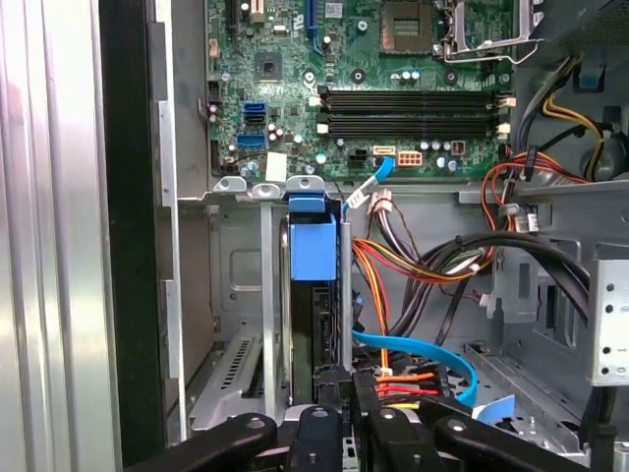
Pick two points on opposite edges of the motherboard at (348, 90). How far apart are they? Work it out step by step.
Physical span ≈ 23.9 cm
Opposite edges: (207, 90), (508, 90)
Span in the image = 508 − 207 = 301 px
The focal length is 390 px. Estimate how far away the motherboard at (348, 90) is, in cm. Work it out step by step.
Depth = focal length × physical span ÷ span in the image = 390 × 23.9 ÷ 301 = 31.0 cm
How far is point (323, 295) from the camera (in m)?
0.19
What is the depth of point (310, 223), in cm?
18.1
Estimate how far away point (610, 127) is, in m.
0.32
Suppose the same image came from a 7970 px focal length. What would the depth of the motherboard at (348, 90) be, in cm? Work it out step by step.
Depth = focal length × physical span ÷ span in the image = 7970 × 23.9 ÷ 301 = 632.8 cm
